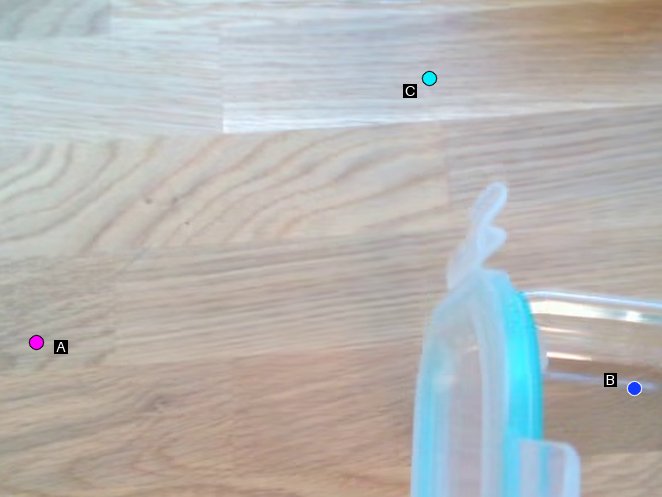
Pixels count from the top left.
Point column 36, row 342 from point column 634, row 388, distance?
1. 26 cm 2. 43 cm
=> 1. 26 cm
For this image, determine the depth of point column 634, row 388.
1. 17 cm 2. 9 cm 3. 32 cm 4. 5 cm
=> 3. 32 cm
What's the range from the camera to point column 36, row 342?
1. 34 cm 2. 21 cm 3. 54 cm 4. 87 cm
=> 1. 34 cm
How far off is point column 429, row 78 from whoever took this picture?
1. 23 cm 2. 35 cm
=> 2. 35 cm
